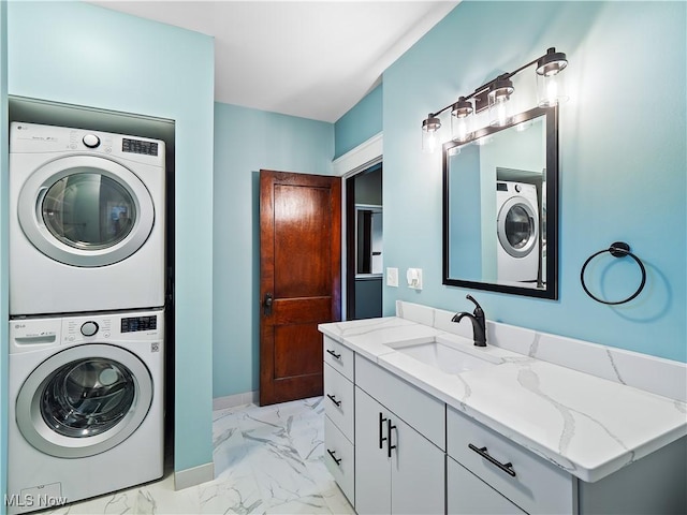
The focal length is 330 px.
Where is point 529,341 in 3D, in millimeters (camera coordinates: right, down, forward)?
(742, 336, 1321)

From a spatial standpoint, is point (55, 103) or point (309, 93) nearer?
point (55, 103)

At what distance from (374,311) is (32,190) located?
361cm

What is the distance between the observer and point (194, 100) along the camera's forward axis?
1.87 metres

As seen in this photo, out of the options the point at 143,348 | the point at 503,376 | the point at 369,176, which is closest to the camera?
the point at 503,376

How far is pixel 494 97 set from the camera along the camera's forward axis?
1372 mm

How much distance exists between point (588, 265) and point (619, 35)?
0.74 metres

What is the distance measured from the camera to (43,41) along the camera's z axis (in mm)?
1595

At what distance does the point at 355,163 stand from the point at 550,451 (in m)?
2.48

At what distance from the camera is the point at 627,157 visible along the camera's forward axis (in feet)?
3.44

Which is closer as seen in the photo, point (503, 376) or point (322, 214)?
point (503, 376)

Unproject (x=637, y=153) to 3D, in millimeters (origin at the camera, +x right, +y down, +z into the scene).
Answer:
(910, -321, 1028)

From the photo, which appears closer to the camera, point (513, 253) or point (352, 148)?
point (513, 253)

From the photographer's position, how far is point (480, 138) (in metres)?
1.57

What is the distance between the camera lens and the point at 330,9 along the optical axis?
1.73 metres

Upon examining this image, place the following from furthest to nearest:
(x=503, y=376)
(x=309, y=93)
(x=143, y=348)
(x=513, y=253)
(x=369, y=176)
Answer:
(x=369, y=176) → (x=309, y=93) → (x=143, y=348) → (x=513, y=253) → (x=503, y=376)

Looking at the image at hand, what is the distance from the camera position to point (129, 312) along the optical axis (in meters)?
1.74

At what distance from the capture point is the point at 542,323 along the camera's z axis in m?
1.30

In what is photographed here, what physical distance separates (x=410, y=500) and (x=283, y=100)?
2.80 metres

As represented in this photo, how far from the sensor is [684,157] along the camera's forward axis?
3.04 feet

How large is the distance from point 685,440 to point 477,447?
1.85 ft

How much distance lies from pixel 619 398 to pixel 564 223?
593mm

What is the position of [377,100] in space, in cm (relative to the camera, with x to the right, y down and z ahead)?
(26, -120, 254)
